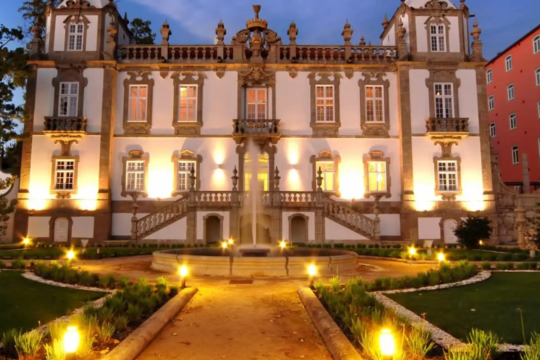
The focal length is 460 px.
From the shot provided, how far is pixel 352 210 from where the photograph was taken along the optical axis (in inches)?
1017

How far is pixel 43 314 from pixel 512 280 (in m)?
11.4

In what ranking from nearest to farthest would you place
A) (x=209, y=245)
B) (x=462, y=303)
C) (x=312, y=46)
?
(x=462, y=303) → (x=209, y=245) → (x=312, y=46)

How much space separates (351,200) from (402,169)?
3548 mm

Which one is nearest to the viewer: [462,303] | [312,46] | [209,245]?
[462,303]

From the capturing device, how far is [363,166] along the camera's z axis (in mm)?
28247

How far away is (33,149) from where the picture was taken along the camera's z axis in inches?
1069

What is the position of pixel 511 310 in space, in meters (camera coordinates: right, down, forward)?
(4.34, 2.34, 8.48)

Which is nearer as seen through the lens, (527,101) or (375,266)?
(375,266)

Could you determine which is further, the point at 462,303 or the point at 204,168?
the point at 204,168

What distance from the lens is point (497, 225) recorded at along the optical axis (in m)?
27.7

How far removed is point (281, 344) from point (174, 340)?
1.64m

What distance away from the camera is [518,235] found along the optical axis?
80.0 feet

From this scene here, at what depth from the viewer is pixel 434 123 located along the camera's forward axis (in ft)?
91.2

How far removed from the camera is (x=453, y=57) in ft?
93.8

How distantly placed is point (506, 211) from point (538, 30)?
18.8 meters

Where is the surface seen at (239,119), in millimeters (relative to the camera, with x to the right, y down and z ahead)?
(-1896, -3763, 28050)

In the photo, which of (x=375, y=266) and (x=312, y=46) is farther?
(x=312, y=46)

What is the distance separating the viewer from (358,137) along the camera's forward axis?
28436 mm

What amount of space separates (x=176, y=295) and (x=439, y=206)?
21.5 meters

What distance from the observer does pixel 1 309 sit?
8300 mm

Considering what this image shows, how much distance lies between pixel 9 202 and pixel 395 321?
26122mm

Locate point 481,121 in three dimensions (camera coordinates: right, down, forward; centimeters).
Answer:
(1285, -360, 2823)
